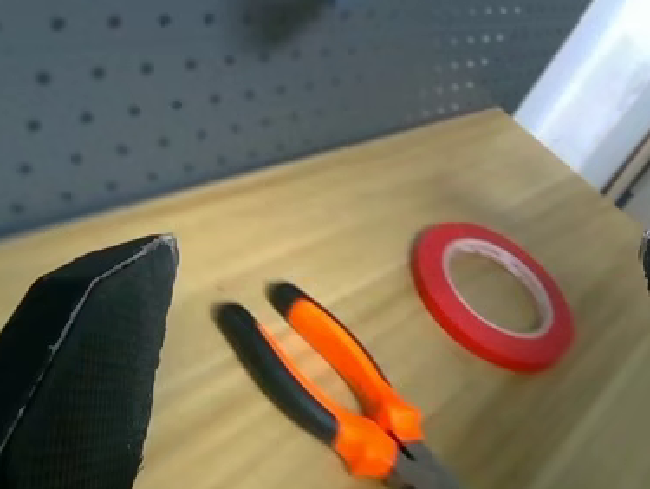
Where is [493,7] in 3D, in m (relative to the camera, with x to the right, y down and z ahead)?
(0.134, -0.188, 0.527)

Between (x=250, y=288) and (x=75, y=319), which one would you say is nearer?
(x=75, y=319)

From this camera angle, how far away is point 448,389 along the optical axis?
1.204 feet

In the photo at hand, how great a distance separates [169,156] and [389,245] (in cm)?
14.4

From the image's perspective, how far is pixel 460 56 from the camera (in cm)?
55.3

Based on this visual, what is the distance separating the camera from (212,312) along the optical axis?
0.339 m

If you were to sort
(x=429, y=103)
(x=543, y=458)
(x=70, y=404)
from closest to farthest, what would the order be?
(x=70, y=404) → (x=543, y=458) → (x=429, y=103)

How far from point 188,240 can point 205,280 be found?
0.025 meters

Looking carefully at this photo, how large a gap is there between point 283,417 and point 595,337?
0.788ft

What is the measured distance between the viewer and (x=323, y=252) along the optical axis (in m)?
0.401

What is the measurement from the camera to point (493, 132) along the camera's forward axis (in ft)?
1.918

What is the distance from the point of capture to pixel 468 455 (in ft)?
1.115

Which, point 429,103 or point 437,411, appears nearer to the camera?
point 437,411

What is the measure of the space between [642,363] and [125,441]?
1.431 ft

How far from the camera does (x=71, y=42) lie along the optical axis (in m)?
0.283

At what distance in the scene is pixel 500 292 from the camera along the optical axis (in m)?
0.443

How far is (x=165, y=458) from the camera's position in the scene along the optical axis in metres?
0.280

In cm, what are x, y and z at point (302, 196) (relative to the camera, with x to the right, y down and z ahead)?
(-1.4, -3.0, 42.5)

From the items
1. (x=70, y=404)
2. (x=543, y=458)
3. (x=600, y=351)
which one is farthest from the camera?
(x=600, y=351)

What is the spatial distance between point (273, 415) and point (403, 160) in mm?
244

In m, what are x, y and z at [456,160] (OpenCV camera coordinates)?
(0.103, -0.066, 0.530)

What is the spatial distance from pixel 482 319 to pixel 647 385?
12.5 centimetres

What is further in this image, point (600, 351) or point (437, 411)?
point (600, 351)
